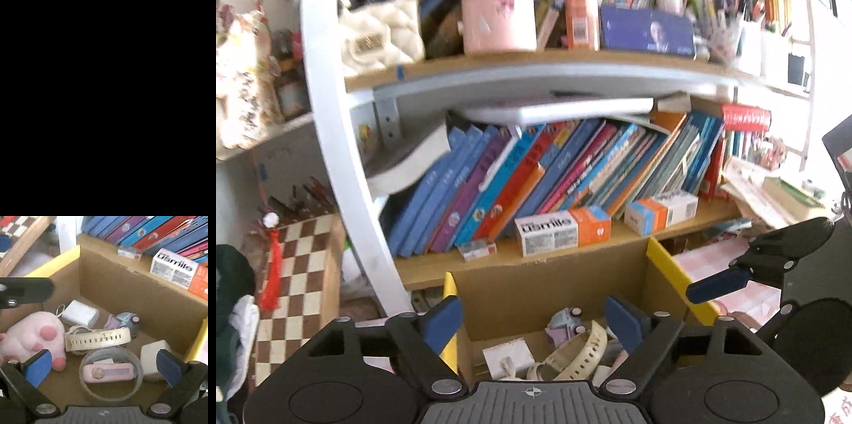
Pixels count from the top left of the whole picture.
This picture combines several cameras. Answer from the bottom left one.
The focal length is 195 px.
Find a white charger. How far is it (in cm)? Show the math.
Location: (81, 313)
Endpoints: (64, 309), (95, 322)
Size in pixels = sqrt((95 - 64)^2 + (322 - 309)^2) = 34 px
Physical size ≈ 5.9 cm
Depth = focal length * physical size / size in pixels = 195 * 5.9 / 34 = 33.8 cm
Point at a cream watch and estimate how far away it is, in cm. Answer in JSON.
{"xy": [98, 338], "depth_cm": 24.1}
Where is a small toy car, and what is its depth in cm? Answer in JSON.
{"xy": [124, 320], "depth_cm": 30.7}
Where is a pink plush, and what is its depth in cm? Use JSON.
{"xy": [31, 338], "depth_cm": 23.9}
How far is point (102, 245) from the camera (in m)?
0.467
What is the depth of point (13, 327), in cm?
25.5
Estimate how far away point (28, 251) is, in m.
0.513
